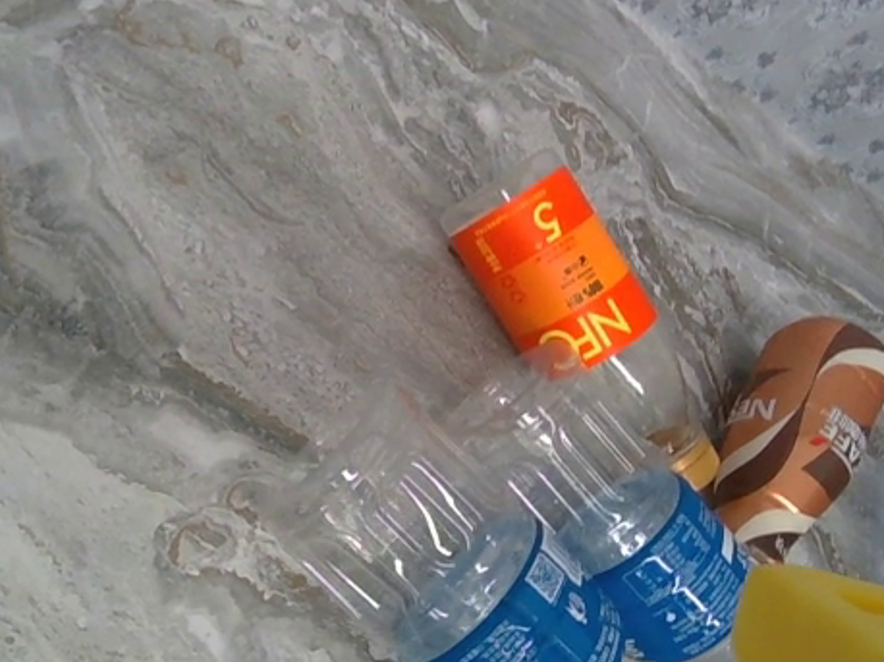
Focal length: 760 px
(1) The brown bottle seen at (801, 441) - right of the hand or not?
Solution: yes
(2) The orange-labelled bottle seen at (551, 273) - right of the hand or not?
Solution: yes
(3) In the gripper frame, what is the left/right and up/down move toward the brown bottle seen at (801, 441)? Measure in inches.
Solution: right by 8.0 in and down by 4.9 in
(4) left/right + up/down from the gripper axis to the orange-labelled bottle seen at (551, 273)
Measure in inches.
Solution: right by 3.1 in and down by 1.6 in
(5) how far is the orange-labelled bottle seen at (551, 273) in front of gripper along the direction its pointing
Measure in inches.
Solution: 8.5 in
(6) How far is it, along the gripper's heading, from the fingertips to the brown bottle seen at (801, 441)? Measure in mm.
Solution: 219 mm
